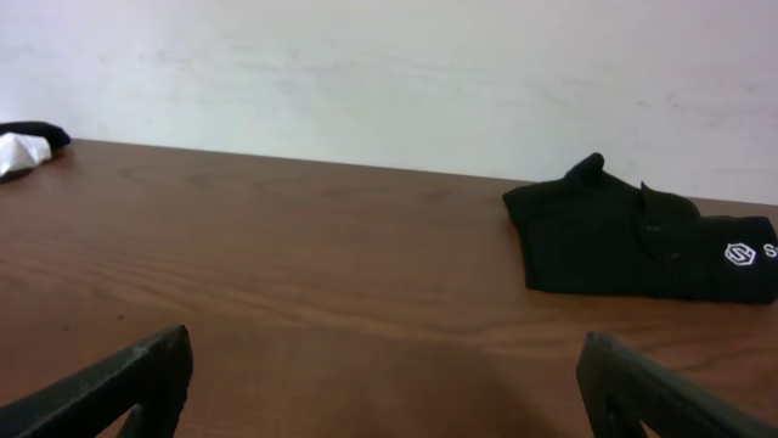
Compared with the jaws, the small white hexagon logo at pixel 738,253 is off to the right.
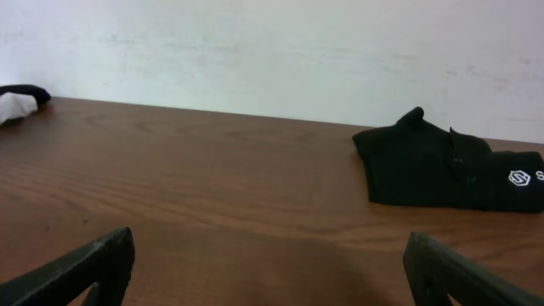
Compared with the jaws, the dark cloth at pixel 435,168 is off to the right.
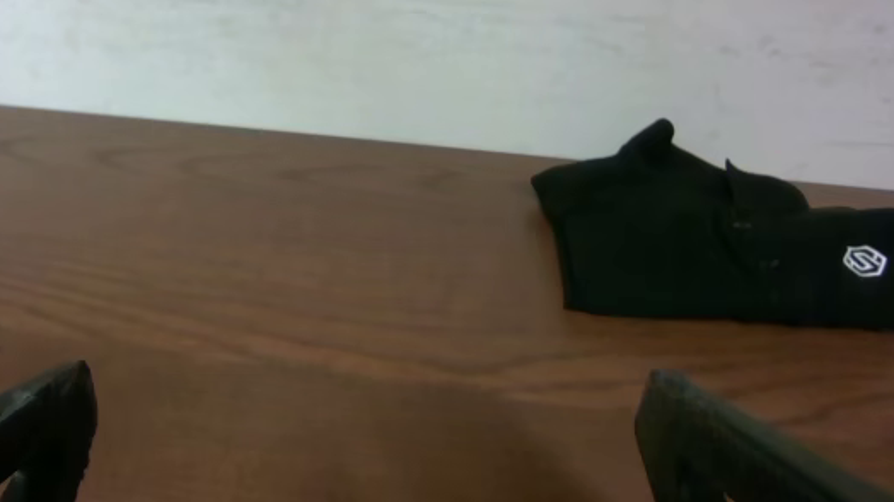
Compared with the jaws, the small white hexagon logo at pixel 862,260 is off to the right.
